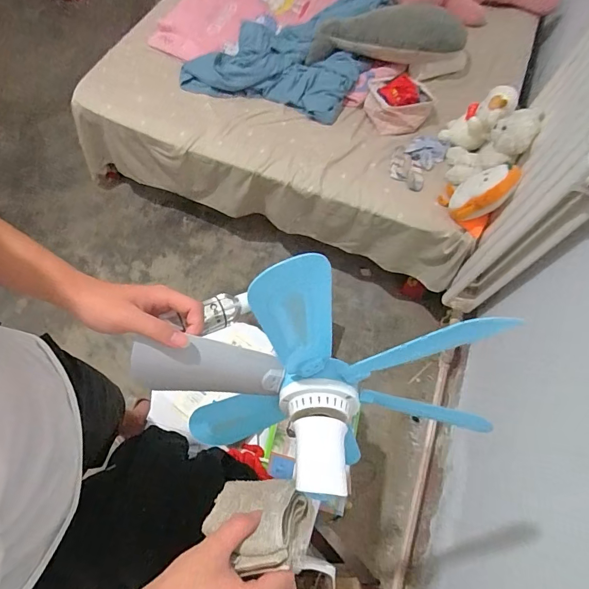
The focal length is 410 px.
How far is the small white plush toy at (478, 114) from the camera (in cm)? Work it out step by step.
Edges: (451, 146), (512, 86)
Physical size ≈ 26.3 cm
Size in pixels = sqrt((512 - 451)^2 + (146 - 86)^2) = 86 px
Depth = focal length * physical size / size in pixels = 410 * 26.3 / 86 = 125.4 cm
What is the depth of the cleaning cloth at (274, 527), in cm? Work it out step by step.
Edges: (202, 528), (313, 528)
Physical size ≈ 11.0 cm
Size in pixels = 313 - 202 = 111 px
Depth = focal length * physical size / size in pixels = 410 * 11.0 / 111 = 40.6 cm
